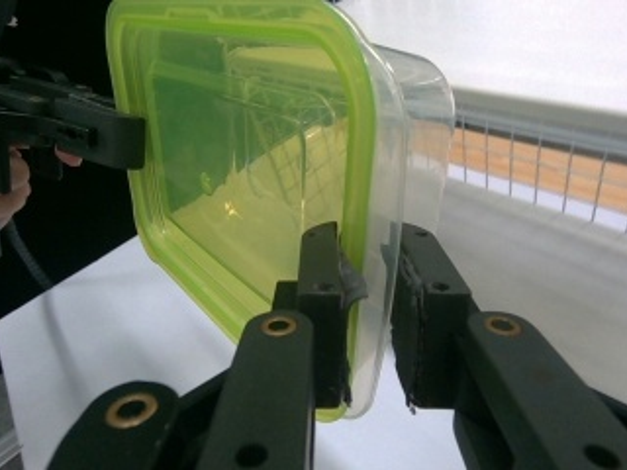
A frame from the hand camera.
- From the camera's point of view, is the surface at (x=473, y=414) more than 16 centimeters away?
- no
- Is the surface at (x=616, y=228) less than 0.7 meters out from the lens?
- yes
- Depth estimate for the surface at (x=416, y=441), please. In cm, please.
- The z-distance from the camera to the surface at (x=416, y=441) is 27.8 centimeters.
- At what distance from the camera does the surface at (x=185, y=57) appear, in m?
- From the viewpoint of this photo, the surface at (x=185, y=57) is 0.167 meters away.
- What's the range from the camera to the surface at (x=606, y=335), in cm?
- The camera is separated from the surface at (x=606, y=335) by 27.8 centimeters.
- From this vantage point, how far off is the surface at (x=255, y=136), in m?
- The surface at (x=255, y=136) is at a depth of 0.165 meters.
